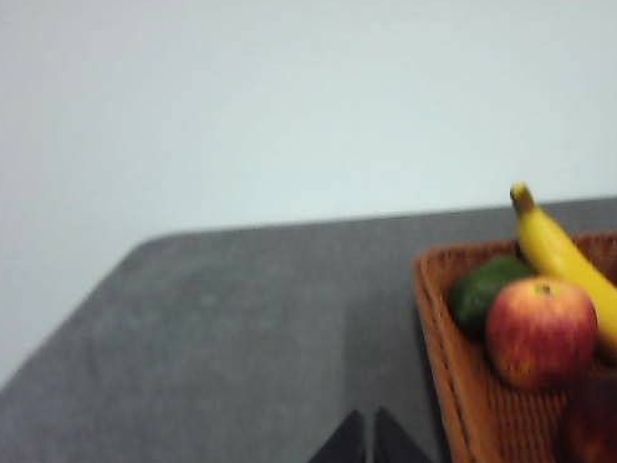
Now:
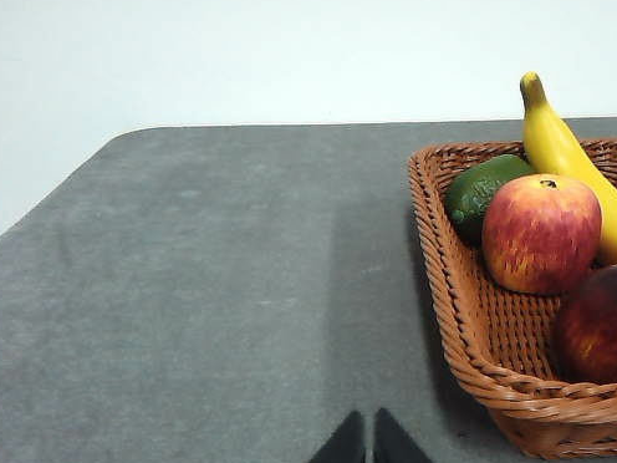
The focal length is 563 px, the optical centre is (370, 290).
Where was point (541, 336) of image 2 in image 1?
[549, 434]
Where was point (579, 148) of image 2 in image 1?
[571, 246]
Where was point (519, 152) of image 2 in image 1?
[515, 251]
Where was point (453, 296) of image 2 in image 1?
[459, 408]
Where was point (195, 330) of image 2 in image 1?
[218, 442]
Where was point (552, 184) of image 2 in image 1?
[547, 290]
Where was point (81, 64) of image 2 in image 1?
[105, 180]
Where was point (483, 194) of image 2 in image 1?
[484, 295]
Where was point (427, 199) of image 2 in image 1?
[430, 304]
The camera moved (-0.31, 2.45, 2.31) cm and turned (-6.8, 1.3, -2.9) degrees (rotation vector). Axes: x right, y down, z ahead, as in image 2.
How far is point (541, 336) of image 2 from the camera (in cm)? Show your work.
Match in image 1: (549, 434)
Lens distortion: small
With the camera's turn undone = (549, 434) rotated by (6.8, -1.3, 2.9) degrees = (525, 372)
Shift in y = 372 - 336 = 36 px
Pixels from centre = 372 - 290 = 82 px
Depth = (focal length × move down - pixels from centre × move ahead) / shift = (563 × 2.45 - 82 × 2.31) / 36 = (1379.35 - 189.42) / 36 = 1189.93 / 36 = 33.1 cm
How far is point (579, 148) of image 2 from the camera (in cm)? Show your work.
Match in image 1: (571, 246)
Lens distortion: small
With the camera's turn undone = (571, 246) rotated by (6.8, -1.3, 2.9) degrees = (563, 189)
Shift in y = 189 - 148 = 41 px
Pixels from centre = 189 - 290 = -101 px
Depth = (focal length × move down - pixels from centre × move ahead) / shift = (563 × 2.45 - (-101) × 2.31) / 41 = (1379.35 - (-233.31)) / 41 = 1612.66 / 41 = 39.3 cm
